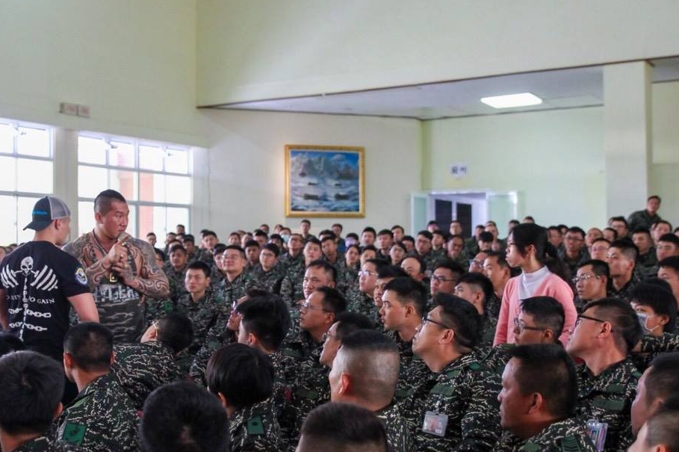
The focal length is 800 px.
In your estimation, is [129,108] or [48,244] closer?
[48,244]

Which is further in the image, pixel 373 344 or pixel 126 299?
pixel 126 299

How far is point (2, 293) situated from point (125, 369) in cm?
70

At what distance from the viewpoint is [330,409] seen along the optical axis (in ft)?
5.75

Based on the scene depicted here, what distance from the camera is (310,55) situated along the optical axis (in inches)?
506

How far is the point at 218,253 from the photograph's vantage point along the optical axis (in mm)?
8851

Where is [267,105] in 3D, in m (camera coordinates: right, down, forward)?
(-1.25, -2.09, 13.89)

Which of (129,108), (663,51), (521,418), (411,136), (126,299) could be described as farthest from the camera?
(411,136)

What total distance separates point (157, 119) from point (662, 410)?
12110mm

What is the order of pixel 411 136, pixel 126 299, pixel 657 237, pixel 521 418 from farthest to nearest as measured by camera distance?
pixel 411 136, pixel 657 237, pixel 126 299, pixel 521 418

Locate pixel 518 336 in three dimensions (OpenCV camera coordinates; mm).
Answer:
(800, 502, 3733)

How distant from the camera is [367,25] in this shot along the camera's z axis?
12456 mm

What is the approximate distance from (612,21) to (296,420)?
29.6 feet

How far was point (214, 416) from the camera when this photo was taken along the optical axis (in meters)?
1.84

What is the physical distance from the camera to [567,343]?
3.37 metres

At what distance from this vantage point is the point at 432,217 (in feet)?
51.7

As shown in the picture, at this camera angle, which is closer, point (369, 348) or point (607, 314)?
point (369, 348)

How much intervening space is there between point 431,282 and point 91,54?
800 cm

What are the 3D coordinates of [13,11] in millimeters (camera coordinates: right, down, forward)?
(-4561, -3015, 10853)

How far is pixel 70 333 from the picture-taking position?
2.94 meters

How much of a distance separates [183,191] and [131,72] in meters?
2.42

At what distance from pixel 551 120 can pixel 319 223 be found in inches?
177

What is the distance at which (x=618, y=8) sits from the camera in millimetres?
10792
